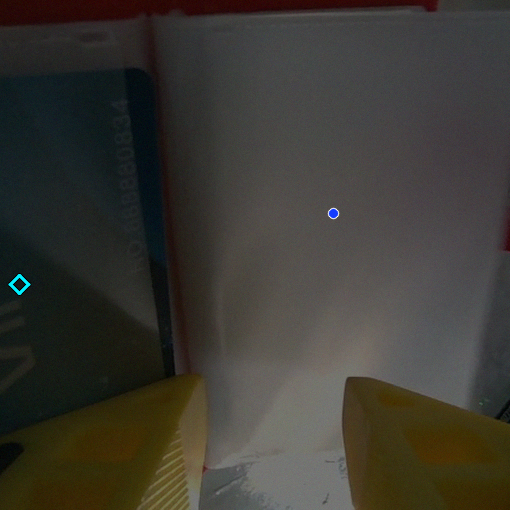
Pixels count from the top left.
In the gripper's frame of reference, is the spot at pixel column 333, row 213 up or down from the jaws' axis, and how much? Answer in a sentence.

The up/down move of the end effector in its own frame that lines it up with the spot at pixel column 333, row 213 is 3.2 cm up.

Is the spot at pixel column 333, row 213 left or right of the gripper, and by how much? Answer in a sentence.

The left/right displacement of the spot at pixel column 333, row 213 relative to the tool tip is 1.2 cm to the right.

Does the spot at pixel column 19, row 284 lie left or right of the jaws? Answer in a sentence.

The lateral correction needed for the spot at pixel column 19, row 284 is to the left.

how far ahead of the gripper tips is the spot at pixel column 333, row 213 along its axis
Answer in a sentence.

The remaining forward travel before the fingers are even with the spot at pixel column 333, row 213 is 2.0 cm.

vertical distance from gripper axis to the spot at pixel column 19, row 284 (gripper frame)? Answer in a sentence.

In gripper coordinates, the vertical delta from the gripper's pointing axis to the spot at pixel column 19, row 284 is 3.8 cm up.

